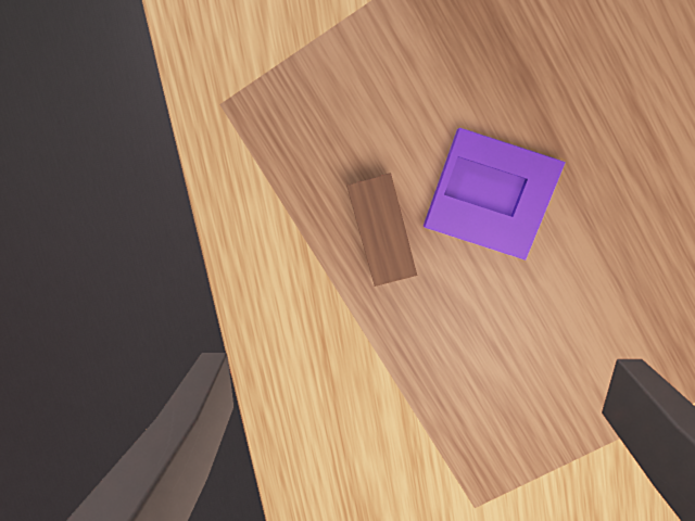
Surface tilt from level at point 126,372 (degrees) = 0 deg
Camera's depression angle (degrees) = 79 deg
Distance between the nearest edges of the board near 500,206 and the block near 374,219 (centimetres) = 1.7 centimeters
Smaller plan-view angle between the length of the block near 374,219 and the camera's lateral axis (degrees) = 74 deg
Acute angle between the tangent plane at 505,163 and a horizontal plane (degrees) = 1 deg
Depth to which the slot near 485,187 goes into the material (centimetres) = 0.8 centimeters
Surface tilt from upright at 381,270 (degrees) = 90 deg
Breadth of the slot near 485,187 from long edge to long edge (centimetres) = 3.4 centimeters
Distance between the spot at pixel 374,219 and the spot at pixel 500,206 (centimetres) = 11.1 centimeters
